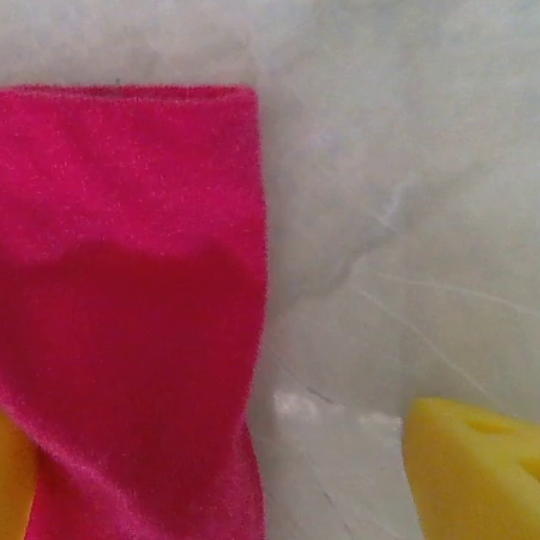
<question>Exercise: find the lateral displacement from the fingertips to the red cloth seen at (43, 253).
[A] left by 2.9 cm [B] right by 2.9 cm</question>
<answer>A</answer>
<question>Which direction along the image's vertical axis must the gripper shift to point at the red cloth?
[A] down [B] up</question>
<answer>B</answer>
